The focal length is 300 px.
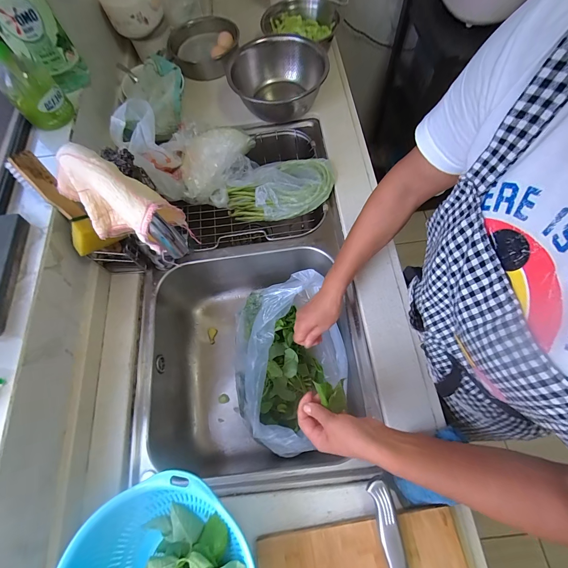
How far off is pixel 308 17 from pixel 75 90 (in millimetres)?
676

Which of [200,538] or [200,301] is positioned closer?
[200,538]

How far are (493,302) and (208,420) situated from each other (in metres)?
0.636

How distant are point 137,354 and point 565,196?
2.095ft

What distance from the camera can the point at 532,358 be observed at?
0.755ft

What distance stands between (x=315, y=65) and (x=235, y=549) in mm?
1012

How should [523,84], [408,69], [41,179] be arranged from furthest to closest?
[408,69] > [41,179] > [523,84]

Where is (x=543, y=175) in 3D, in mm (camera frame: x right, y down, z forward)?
(189, -79, 218)

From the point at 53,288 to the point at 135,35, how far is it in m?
0.807

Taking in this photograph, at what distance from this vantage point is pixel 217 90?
943mm

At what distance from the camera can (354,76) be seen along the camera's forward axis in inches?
54.32

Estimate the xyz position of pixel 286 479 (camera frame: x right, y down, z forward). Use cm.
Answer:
(0.4, 31.9, 48.6)

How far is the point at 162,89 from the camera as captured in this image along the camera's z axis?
0.758m

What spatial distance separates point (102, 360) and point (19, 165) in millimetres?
354

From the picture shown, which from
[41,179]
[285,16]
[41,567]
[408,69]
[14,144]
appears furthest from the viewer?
[408,69]

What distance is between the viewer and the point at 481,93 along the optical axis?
10.12 inches

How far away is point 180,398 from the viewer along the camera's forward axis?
0.690 m

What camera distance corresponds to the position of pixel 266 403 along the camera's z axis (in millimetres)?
593

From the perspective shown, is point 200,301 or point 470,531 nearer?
point 470,531

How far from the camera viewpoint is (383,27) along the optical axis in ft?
3.975

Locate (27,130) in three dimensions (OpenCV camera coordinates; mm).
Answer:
(-515, -307, 598)

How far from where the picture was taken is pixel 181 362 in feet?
2.370

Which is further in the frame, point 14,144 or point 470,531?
point 14,144
